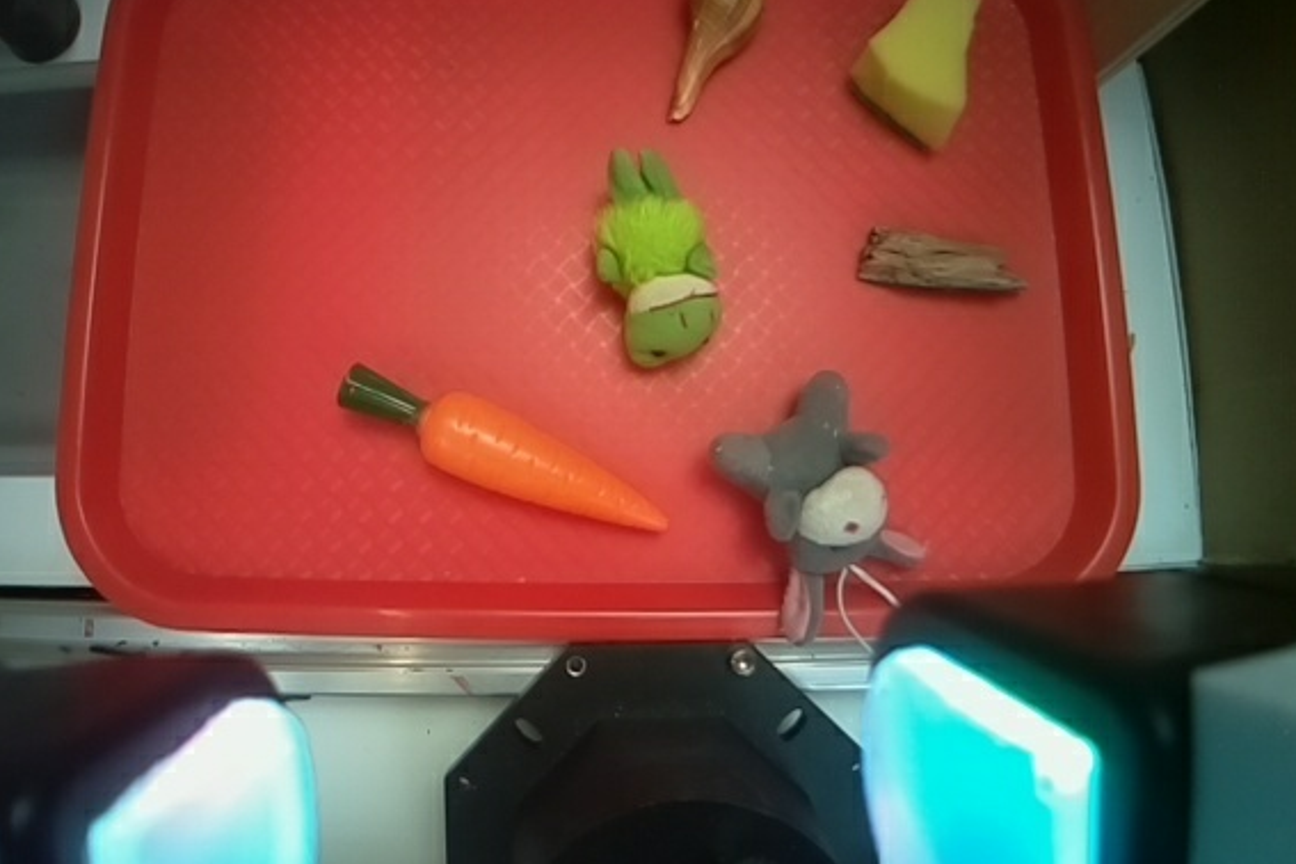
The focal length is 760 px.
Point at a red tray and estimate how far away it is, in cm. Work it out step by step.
Position in the image: (362, 136)
Opposite edges: (76, 264), (1114, 264)
Span in pixels = 1114 - 76 = 1038 px
Physical span ≈ 40.7 cm
Depth = focal length * physical span / span in pixels = 760 * 40.7 / 1038 = 29.8 cm
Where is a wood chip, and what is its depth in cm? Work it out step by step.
Position in the image: (940, 261)
Opposite edges: (861, 254), (1013, 273)
Span in pixels = sqrt((1013 - 861)^2 + (273 - 254)^2) = 153 px
Physical span ≈ 6.1 cm
Depth = focal length * physical span / span in pixels = 760 * 6.1 / 153 = 30.3 cm
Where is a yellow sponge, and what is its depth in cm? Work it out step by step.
Position in the image: (922, 56)
Opposite edges: (884, 25), (967, 81)
Span in pixels = sqrt((967 - 884)^2 + (81 - 25)^2) = 100 px
Physical span ≈ 3.9 cm
Depth = focal length * physical span / span in pixels = 760 * 3.9 / 100 = 29.6 cm
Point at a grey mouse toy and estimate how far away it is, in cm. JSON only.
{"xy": [810, 481], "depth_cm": 25.8}
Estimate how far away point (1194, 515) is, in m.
0.30
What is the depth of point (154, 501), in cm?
28.4
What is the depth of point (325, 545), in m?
0.28
